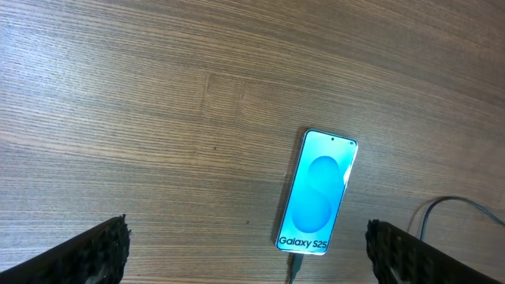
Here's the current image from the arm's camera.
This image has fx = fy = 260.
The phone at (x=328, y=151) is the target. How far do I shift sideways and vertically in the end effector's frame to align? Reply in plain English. You'd move 8.7 cm to the right and 6.6 cm down.
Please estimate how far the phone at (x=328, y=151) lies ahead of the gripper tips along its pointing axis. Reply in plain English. Approximately 19.0 cm.
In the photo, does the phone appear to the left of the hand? nope
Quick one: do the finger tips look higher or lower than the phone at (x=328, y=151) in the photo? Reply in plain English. The finger tips are lower in the photo.
